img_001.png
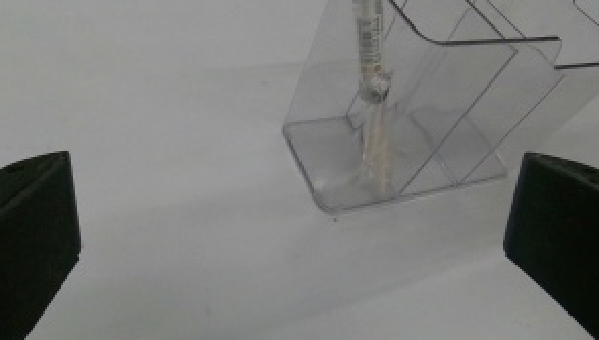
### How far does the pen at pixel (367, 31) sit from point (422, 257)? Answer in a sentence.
The Euclidean distance from point (422, 257) to the pen at pixel (367, 31) measures 11.2 cm.

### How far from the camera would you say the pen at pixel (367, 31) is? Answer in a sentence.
From the viewpoint of this photo, the pen at pixel (367, 31) is 16.3 cm away.

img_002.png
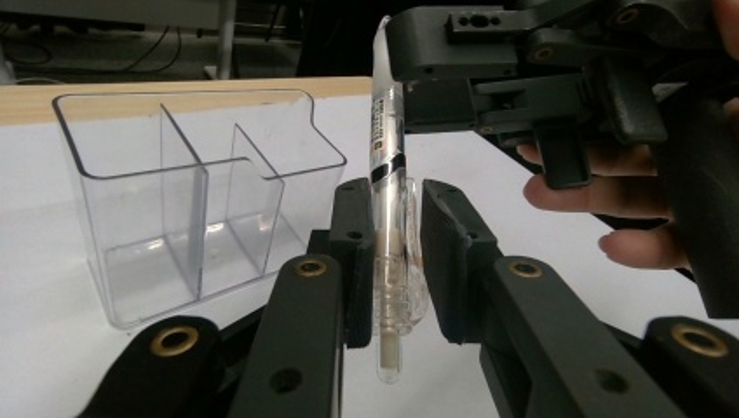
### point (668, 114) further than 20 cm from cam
Nope.

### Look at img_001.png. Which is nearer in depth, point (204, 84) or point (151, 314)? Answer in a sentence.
For point (204, 84) versus point (151, 314), closer to the camera is point (151, 314).

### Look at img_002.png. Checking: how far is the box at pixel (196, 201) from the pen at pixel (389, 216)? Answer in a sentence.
distance from the box at pixel (196, 201) to the pen at pixel (389, 216) is roughly 10.8 cm

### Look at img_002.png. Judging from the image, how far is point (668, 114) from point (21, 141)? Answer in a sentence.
A string stretched from point (668, 114) to point (21, 141) would measure 38.3 cm.

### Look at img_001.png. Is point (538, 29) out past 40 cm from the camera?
Nope.

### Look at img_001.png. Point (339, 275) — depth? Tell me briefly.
The image puts point (339, 275) at a depth of 19.8 cm.

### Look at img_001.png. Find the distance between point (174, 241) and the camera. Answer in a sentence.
Seen from the camera, point (174, 241) lies at a depth of 18.6 cm.

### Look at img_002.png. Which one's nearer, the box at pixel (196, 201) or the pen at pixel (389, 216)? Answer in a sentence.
Out of the box at pixel (196, 201) and the pen at pixel (389, 216), closest to the camera is the pen.

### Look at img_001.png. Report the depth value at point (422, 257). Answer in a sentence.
Seen from the camera, point (422, 257) lies at a depth of 21.6 cm.

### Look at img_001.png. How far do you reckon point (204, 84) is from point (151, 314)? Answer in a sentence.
Measured point to point, point (204, 84) and point (151, 314) are 13.3 cm apart.

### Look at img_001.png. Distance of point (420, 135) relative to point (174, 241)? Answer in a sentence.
The actual distance between point (174, 241) and point (420, 135) is close to 11.2 cm.

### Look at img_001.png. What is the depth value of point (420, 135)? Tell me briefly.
The z-distance from the camera to point (420, 135) is 18.4 cm.

